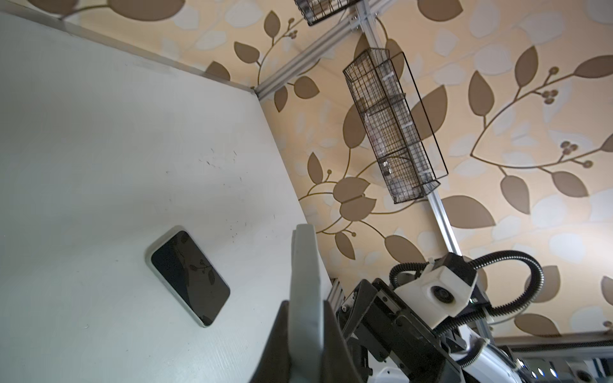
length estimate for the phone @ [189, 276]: 14.8 centimetres.
